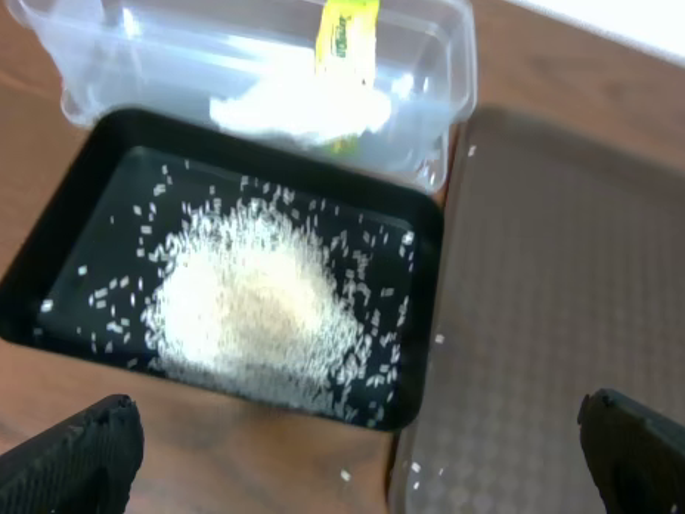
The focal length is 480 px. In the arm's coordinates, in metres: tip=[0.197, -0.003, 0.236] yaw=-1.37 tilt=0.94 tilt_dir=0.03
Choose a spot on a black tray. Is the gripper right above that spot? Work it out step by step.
Black tray: pixel (142, 149)
Going straight down, the gripper lands at: (265, 467)
Offset right in the picture: about -0.122 m
Offset up in the picture: about 0.231 m
Picture right, in the arm's axes = (cos(yaw), sin(yaw)) = (cos(-1.37), sin(-1.37)) = (0.199, -0.980)
Picture up, in the arm's axes = (-sin(yaw), cos(yaw)) = (0.980, 0.199)
Move = offset right * picture right + offset up * picture up = -0.122 * (0.199, -0.980) + 0.231 * (0.980, 0.199) = (0.202, 0.166) m
Target = tip + move = (0.197, -0.003) + (0.202, 0.166) = (0.399, 0.163) m
Distance to move = sqrt(0.202^2 + 0.166^2) = 0.261 m
Lined up (within 0.02 m)? 0.261 >= 0.02, so no
